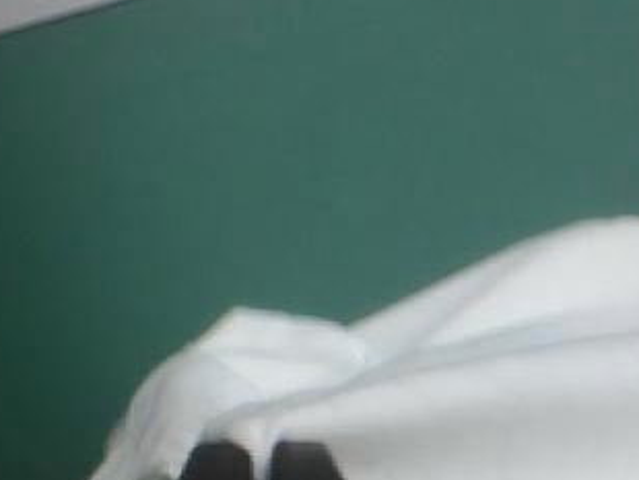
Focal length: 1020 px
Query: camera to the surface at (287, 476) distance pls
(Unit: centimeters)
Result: 10.4 centimeters.
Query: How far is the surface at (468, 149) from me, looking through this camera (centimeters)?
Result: 43.0 centimeters.
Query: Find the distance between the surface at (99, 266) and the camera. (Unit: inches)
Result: 15.7 inches.
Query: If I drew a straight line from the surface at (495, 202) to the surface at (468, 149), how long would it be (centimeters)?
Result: 2.8 centimeters.
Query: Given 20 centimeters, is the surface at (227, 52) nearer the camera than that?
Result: Nope.
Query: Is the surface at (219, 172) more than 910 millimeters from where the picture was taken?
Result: Nope.
